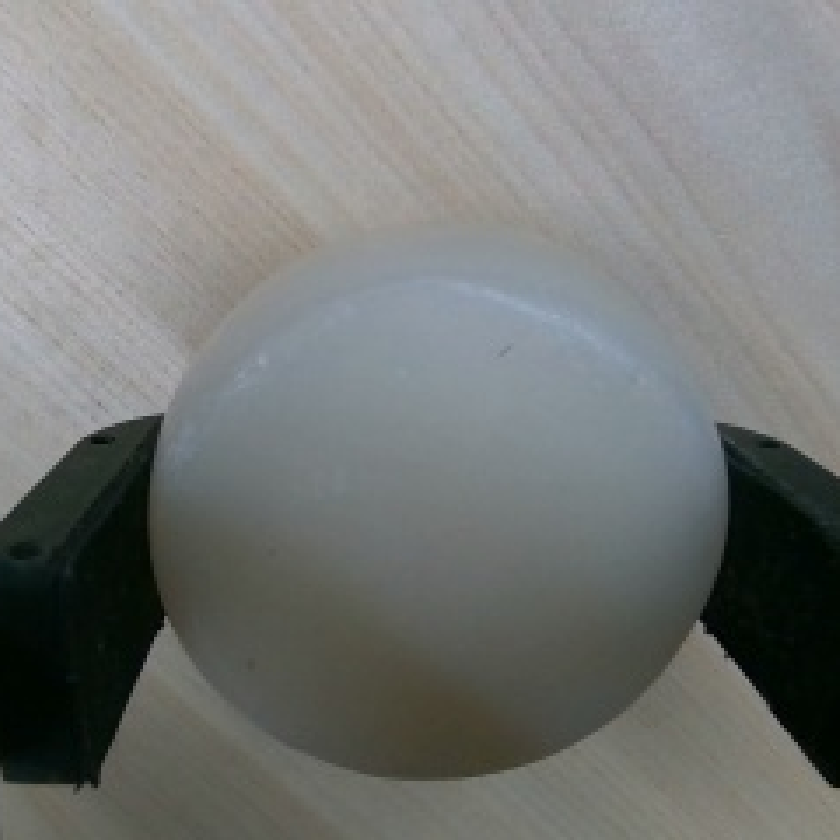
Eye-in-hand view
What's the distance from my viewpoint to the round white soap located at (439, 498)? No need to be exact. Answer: 0.08m
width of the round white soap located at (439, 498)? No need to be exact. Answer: 0.06m
